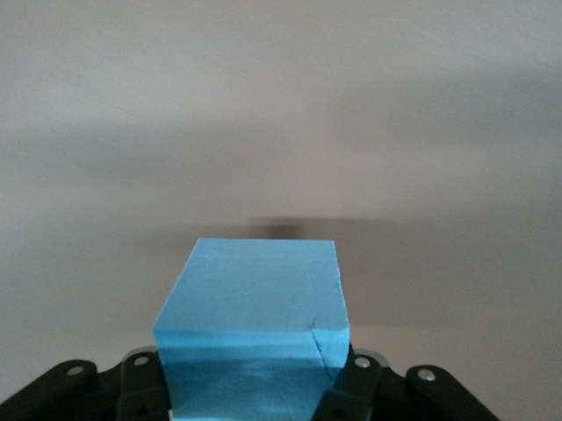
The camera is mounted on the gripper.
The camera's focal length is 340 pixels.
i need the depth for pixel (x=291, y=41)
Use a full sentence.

The camera is separated from pixel (x=291, y=41) by 6.2 inches.

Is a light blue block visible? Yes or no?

yes

